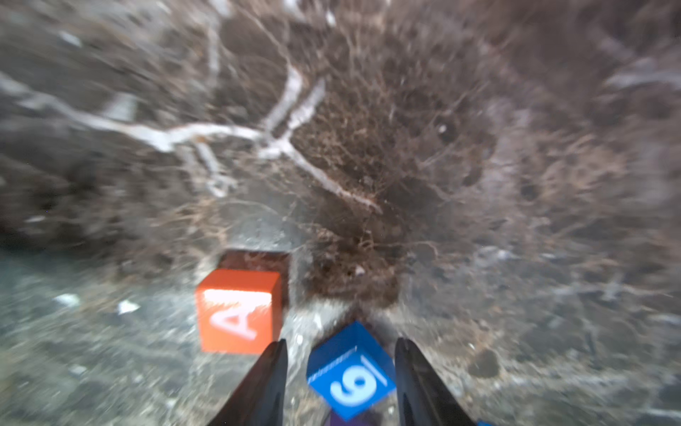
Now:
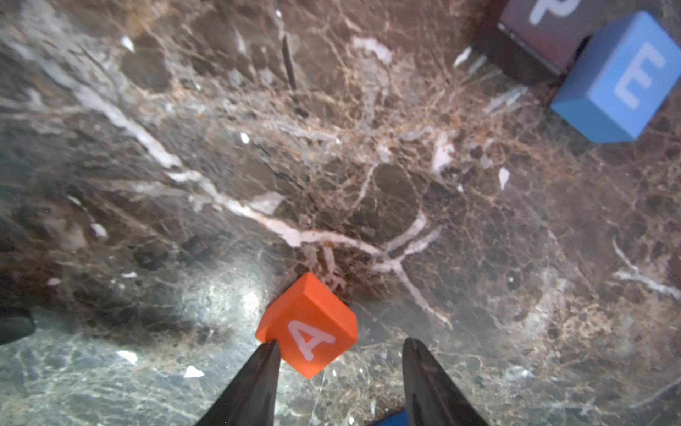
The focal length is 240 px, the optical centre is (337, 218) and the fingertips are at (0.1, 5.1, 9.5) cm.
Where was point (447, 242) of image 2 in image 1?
[338, 100]
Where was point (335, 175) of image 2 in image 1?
[176, 51]
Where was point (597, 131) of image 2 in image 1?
out of view
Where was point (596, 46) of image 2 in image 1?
out of view
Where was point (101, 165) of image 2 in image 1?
out of view
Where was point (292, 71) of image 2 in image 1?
out of view
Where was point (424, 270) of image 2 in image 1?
[321, 144]
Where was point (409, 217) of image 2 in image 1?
[279, 78]
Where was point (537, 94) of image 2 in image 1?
out of view
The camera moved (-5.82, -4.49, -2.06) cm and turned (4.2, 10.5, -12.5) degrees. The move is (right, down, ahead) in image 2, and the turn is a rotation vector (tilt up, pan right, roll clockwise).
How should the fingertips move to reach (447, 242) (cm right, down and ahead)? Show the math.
Match in image 1: (338, 100)
Lens distortion: small
Without the rotation = (338, 100) rotated by (-4.2, -10.5, 12.5) degrees = (318, 119)
Disparity in x = 318 - 447 = -129 px
Pixels from centre = 318 - 337 = -19 px
Depth = (focal length * move right - pixels from centre * move ahead) / disparity = (240 * (-5.82) - (-19) * (-2.06)) / (-129) = (-1396.8 - 39.14) / (-129) = -1435.94 / (-129) = 11.1 cm
Right of the camera = (x - centre x) * depth / focal length = (447 - 337) * 11.1 / 240 = 5.1 cm
Down from the camera = (y - centre y) * depth / focal length = (242 - 218) * 11.1 / 240 = 1.1 cm
From the fingertips = (right, down, depth) - fingertips = (5.1, 1.1, 11.1) - (0.1, 5.1, 9.5) = (5.0, -4.0, 1.6) cm
Between the fingers? no
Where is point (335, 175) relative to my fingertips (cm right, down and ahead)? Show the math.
Match in image 1: (176, 51)
Lens distortion: small
Without the rotation = (176, 51) rotated by (-4.2, -10.5, 12.5) degrees = (159, 18)
Disparity in x = 159 - 335 = -176 px
Pixels from centre = 159 - 337 = -178 px
Depth = (focal length * move right - pixels from centre * move ahead) / disparity = (240 * (-5.82) - (-178) * (-2.06)) / (-176) = (-1396.8 - 366.68) / (-176) = -1763.48 / (-176) = 10.0 cm
Right of the camera = (x - centre x) * depth / focal length = (335 - 337) * 10.0 / 240 = -0.1 cm
Down from the camera = (y - centre y) * depth / focal length = (175 - 218) * 10.0 / 240 = -1.8 cm
From the fingertips = (right, down, depth) - fingertips = (-0.1, -1.8, 10.0) - (0.1, 5.1, 9.5) = (-0.2, -6.9, 0.5) cm
Between the fingers? no
